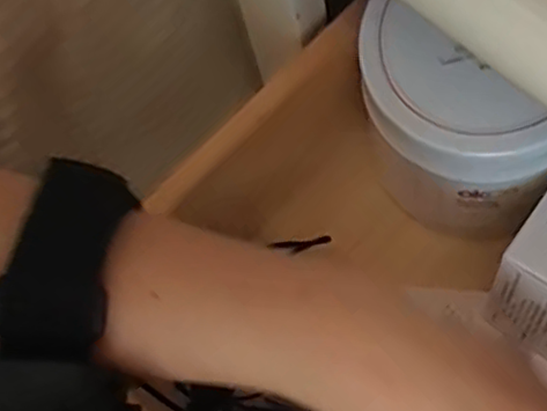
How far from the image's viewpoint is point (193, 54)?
1.288 feet

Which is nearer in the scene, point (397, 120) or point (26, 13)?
point (397, 120)

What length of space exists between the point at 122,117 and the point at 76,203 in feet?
0.636

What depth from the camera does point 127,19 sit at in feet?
1.200

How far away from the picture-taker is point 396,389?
204 mm

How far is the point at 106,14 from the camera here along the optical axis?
359 mm

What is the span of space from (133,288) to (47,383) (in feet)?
0.106

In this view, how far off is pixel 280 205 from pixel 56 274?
208 mm

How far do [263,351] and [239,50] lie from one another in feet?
0.737

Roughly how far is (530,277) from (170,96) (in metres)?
0.211

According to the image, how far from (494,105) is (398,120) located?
0.126 ft

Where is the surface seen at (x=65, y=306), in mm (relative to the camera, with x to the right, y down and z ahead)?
(-52, 26, 195)

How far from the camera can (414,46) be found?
306 mm

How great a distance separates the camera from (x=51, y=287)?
196 millimetres

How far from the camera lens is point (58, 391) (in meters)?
0.186

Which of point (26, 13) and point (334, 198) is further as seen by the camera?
point (334, 198)

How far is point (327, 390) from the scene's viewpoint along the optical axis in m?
0.206

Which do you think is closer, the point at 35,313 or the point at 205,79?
the point at 35,313

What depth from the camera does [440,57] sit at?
11.90 inches

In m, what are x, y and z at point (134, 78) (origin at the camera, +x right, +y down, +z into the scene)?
(-0.065, -0.059, 0.386)

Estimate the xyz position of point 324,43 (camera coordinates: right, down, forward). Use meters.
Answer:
(0.024, -0.071, 0.343)

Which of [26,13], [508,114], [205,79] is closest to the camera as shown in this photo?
[508,114]

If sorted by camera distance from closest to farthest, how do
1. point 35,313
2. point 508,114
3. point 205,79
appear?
1. point 35,313
2. point 508,114
3. point 205,79
